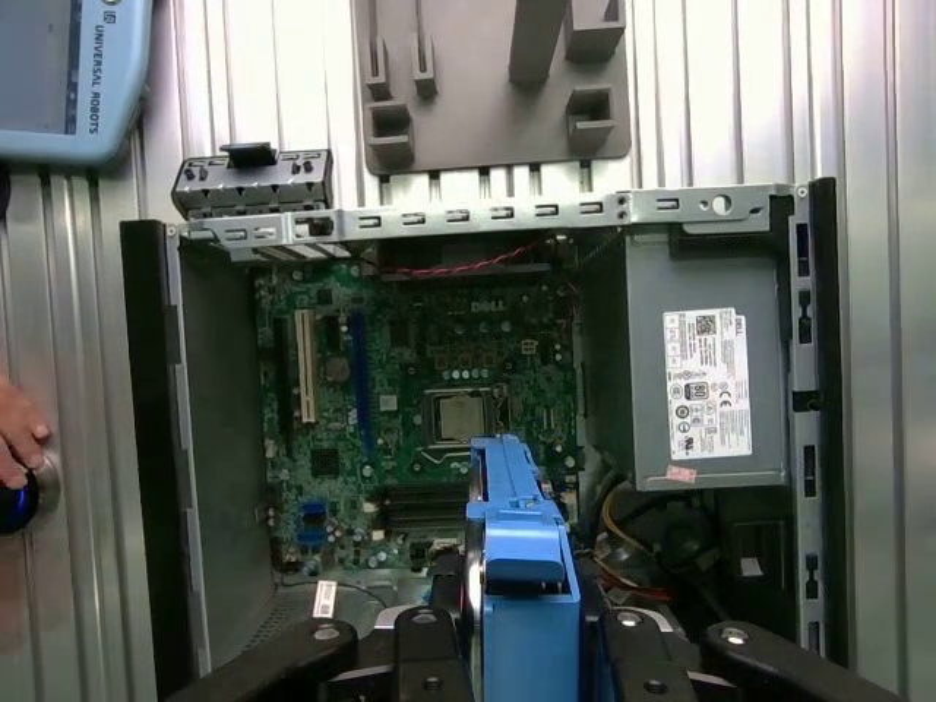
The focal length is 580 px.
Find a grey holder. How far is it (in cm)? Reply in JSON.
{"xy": [473, 81], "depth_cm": 44.7}
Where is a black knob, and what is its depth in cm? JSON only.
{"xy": [18, 503], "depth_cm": 44.3}
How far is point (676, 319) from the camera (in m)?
0.299
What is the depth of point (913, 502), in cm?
45.4
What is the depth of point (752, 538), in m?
0.306
